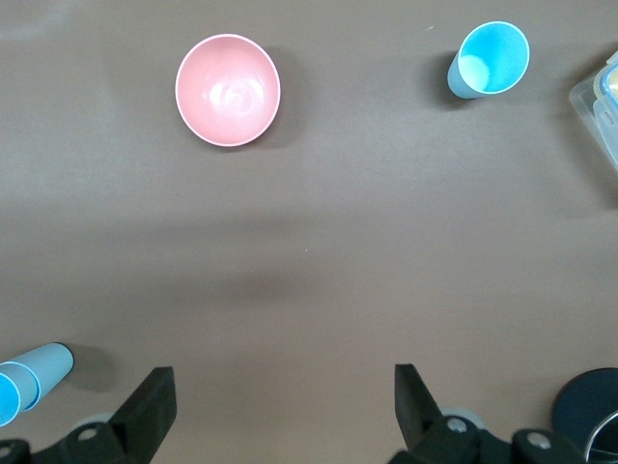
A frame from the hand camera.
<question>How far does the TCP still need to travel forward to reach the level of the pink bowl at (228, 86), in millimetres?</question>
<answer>357 mm ahead.</answer>
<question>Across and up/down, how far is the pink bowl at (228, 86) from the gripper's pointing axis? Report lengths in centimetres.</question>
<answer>Move the gripper 9.6 cm left and 21.4 cm up.</answer>
